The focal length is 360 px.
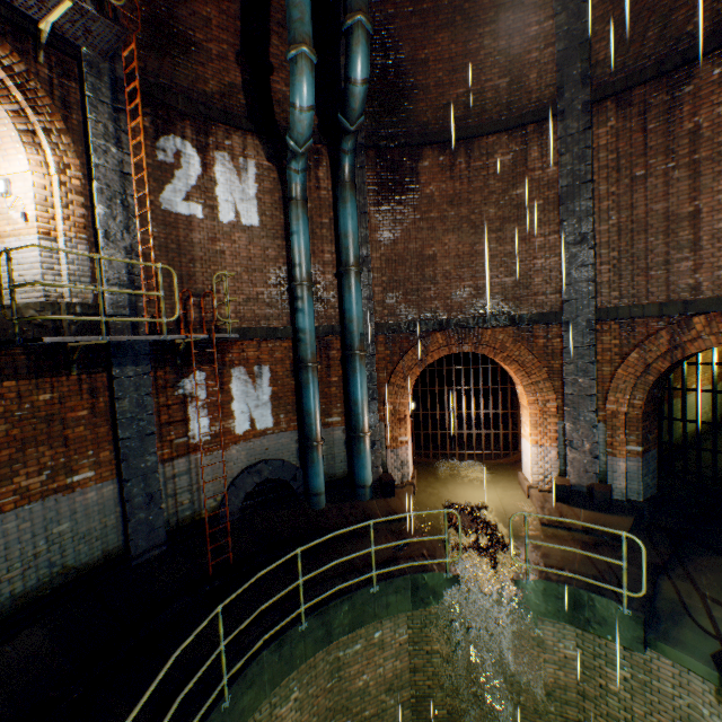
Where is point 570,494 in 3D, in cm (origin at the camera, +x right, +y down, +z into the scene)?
(519, 332, 896)

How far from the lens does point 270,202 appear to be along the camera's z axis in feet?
29.6

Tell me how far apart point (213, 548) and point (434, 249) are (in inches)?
355

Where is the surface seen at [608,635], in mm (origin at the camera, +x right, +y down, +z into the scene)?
(4108, 4557, 5988)

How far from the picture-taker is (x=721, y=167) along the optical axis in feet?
23.0

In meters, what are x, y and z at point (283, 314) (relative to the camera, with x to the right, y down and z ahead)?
(-1.98, -1.20, 9.26)

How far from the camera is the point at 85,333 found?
620cm

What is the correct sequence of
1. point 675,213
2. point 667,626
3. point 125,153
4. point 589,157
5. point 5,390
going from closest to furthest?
1. point 5,390
2. point 667,626
3. point 125,153
4. point 675,213
5. point 589,157

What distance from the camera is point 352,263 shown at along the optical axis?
9.20m

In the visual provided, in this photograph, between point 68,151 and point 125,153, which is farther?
point 125,153

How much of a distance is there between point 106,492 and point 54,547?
103cm

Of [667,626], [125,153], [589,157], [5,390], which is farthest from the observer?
[589,157]

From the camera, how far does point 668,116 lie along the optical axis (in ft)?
24.7

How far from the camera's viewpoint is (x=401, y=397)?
10.2 meters

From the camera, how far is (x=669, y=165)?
758cm

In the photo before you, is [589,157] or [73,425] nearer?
[73,425]

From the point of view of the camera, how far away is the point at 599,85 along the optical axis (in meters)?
8.27

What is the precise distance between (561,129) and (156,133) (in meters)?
9.11

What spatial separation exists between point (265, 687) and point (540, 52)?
14.0m

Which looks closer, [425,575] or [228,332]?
[425,575]

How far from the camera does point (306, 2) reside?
22.1 feet

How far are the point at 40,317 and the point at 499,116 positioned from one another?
10.7m

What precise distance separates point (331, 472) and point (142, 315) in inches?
234
